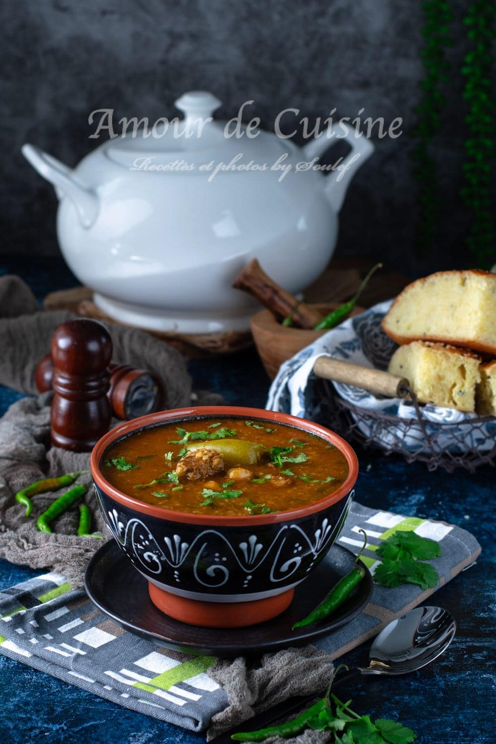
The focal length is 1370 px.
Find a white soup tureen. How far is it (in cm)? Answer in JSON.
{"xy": [195, 219], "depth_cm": 127.0}
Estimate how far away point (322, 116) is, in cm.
168.0
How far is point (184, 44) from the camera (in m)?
1.66
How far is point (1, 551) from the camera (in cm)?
92.3
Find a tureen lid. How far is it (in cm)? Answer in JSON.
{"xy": [196, 138], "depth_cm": 131.1}
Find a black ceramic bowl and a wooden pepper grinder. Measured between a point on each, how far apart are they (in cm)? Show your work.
Black ceramic bowl: pixel (221, 544), depth ≈ 76.7 cm
Wooden pepper grinder: pixel (80, 384), depth ≈ 104.9 cm
Gap across the image ≈ 14.4 cm
Depth gap = 104.9 − 76.7 = 28.2 cm
Total distance = √(gap across the image² + depth gap²) = √(14.4² + 28.2²) = 31.7 cm
